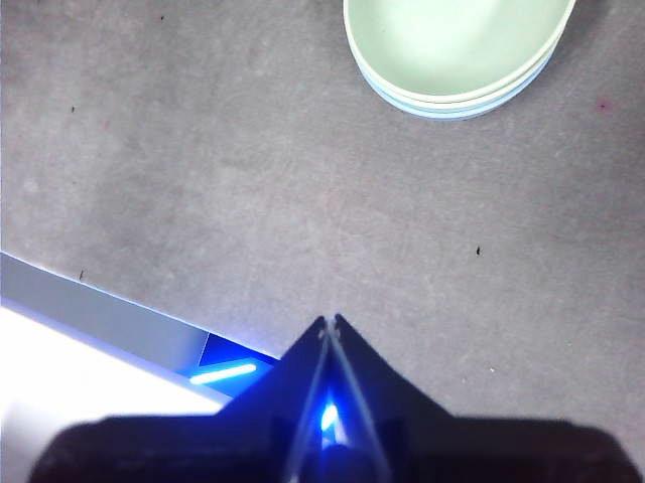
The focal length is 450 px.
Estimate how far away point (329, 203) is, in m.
0.368
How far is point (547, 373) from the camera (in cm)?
32.0
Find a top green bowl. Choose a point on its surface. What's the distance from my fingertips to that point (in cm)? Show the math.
Where the fingertips would meet: pixel (330, 327), depth ≈ 13.4 cm
Top green bowl: pixel (433, 50), depth ≈ 35.0 cm
Forward = object depth - fingertip depth = 35.0 - 13.4 = 21.6 cm
Right of the fingertips ≈ 7.9 cm
Down from the fingertips ≈ -17.1 cm
Distance = √(forward² + right² + down²) = √(21.6² + 7.9² + (-17.1)²) = 28.7 cm
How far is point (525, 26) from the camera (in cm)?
30.8
